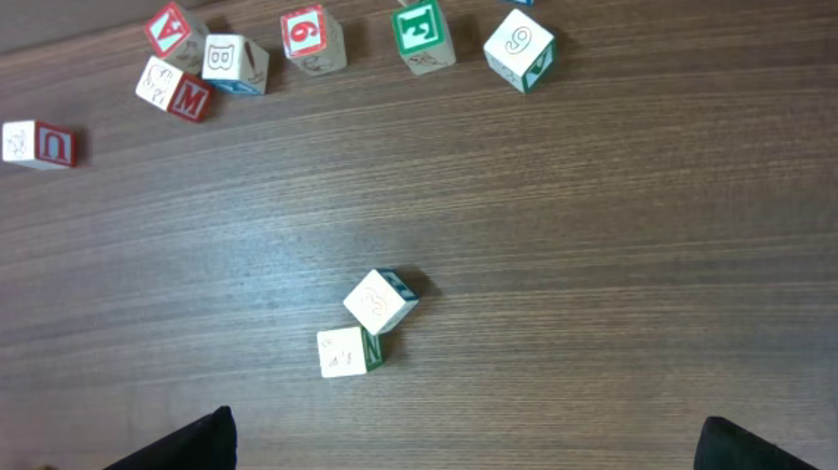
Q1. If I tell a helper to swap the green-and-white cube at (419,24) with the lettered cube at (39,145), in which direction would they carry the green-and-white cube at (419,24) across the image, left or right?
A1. left

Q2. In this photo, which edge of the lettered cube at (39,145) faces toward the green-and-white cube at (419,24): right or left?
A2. right

